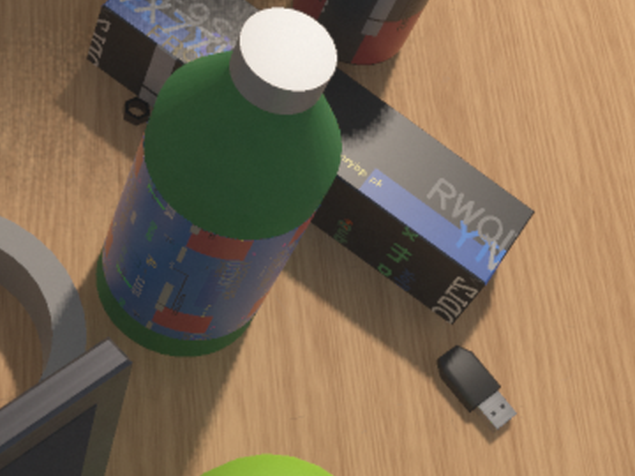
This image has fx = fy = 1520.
### Estimate the camera's range to the plug @ (475, 386). Report lengths in centimeters.
59.4 centimetres

### Let me know the depth of the surface at (124, 223). Report lengths in centimeters.
53.0 centimetres

### How far is the surface at (309, 251) from me, looking through this camera (centimeters)?
61.1 centimetres

### If I'm looking through this camera, how far away is the surface at (177, 254) (centimeters)?
51.1 centimetres

### Say whether the surface at (346, 286) is located less than 140 centimetres from the camera that shot this.
Yes

### Find the distance between the surface at (276, 180) and the camera. Report lengths in centimeters.
47.8 centimetres

### distance from camera to the surface at (226, 256) (centimeters)?
50.5 centimetres

### How much distance separates the camera from the surface at (46, 357) (centimeters)?
54.5 centimetres

